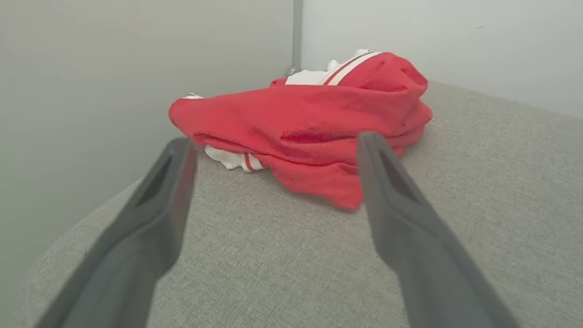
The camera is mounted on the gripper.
Check which of pixel <531, 128> and the garment @ <307, 126> is farther from the camera. pixel <531, 128>
Which object, pixel <231, 327> or pixel <113, 159>, has more distance to the camera? pixel <113, 159>
Is pixel <125, 140> further back in the scene than pixel <350, 233>? Yes.
What is the distance between the camera and pixel <500, 140>? (in mm) A rough figure will do. Just the number. 391
